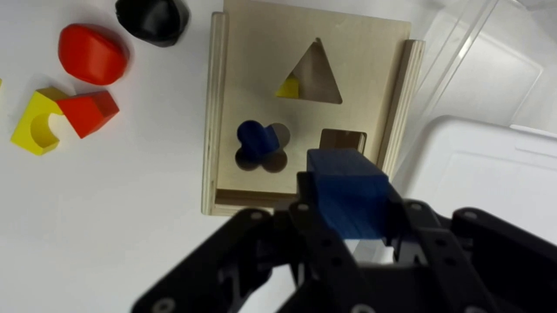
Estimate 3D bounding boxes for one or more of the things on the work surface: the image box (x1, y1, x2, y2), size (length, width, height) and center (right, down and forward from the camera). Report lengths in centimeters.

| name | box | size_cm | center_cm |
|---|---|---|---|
| red block | [58, 24, 128, 85] | [5.5, 4.8, 3.9] | [-17.1, -9.7, 30.7] |
| red block | [57, 91, 119, 138] | [3.8, 3.7, 3.8] | [-18.5, -4.9, 32.4] |

